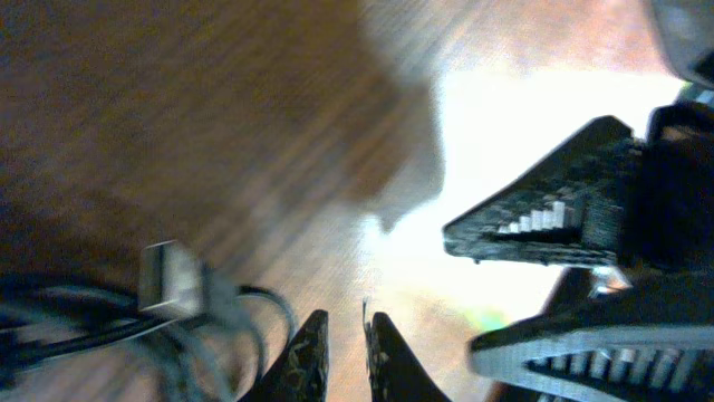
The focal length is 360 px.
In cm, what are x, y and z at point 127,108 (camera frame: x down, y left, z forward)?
(-2.1, 5.3, 8.3)

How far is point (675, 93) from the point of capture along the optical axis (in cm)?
49.5

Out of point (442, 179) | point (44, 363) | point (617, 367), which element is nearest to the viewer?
point (44, 363)

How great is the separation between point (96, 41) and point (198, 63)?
21mm

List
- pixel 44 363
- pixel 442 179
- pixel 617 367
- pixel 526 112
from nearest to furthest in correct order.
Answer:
pixel 44 363
pixel 617 367
pixel 442 179
pixel 526 112

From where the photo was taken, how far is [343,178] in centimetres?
13.2

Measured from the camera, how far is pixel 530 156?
235 mm

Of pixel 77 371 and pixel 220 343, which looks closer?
pixel 77 371

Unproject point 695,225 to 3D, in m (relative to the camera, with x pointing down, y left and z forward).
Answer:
(0.007, -0.106, 0.113)

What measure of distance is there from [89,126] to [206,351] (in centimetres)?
7.3

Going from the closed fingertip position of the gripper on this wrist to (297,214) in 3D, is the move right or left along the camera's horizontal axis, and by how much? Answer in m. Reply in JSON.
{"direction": "left", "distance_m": 0.020}

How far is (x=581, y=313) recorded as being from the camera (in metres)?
0.09

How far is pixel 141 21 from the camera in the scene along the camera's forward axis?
0.08 meters

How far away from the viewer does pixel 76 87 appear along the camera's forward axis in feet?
0.25

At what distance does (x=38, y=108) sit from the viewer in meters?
0.07

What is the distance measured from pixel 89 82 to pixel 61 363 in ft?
0.22

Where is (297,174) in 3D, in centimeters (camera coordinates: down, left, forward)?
(-0.9, 2.0, 11.9)

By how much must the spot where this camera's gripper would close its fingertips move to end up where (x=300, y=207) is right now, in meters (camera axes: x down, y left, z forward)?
(-0.032, 0.018, 0.028)

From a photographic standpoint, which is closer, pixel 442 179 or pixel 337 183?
pixel 337 183

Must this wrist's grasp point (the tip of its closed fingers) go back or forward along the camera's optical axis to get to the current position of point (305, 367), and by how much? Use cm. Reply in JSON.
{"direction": "back", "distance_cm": 3.1}

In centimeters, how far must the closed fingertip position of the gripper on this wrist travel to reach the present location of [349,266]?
5.2

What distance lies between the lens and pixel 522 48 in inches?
7.57

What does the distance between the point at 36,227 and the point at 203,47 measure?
5.5 cm

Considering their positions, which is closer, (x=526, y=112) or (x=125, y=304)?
(x=125, y=304)

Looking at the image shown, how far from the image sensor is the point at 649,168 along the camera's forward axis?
0.13 meters

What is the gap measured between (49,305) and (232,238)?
0.04 meters

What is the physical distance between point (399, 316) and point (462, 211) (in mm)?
64
